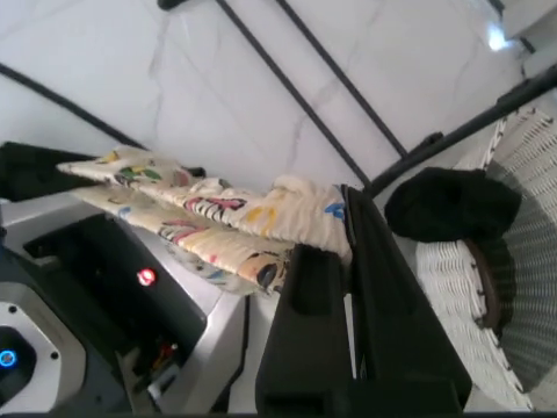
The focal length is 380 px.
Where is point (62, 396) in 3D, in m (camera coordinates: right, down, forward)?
(-0.210, 0.183, 0.378)

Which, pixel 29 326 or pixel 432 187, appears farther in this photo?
pixel 432 187

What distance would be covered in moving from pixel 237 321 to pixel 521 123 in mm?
608

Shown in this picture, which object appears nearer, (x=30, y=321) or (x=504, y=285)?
(x=30, y=321)

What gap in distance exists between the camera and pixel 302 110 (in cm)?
101.1

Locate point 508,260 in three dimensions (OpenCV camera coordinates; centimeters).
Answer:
(54.6, 12.3, 84.9)

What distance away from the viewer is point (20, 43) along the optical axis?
3.005 feet

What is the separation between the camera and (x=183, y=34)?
991mm

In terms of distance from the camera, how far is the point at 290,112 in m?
1.00

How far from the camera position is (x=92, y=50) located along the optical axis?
3.090 feet

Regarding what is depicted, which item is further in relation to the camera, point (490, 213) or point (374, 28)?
point (374, 28)

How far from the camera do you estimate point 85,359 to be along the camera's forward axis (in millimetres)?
394

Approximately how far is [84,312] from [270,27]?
0.88 meters

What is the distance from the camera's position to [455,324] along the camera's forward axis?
23.47 inches

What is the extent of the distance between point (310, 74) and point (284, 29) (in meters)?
0.15

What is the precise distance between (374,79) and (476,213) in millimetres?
685

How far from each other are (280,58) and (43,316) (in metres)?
0.85

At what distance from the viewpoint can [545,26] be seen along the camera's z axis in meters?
1.05

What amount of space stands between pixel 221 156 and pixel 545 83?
69.2 centimetres

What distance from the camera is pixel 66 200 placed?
633 mm

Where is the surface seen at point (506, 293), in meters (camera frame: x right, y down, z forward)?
(0.535, 0.198, 0.841)

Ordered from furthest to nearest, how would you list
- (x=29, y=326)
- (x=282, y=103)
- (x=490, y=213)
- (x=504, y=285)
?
(x=282, y=103)
(x=504, y=285)
(x=490, y=213)
(x=29, y=326)

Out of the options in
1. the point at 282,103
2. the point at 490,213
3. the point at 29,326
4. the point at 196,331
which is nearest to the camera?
the point at 29,326
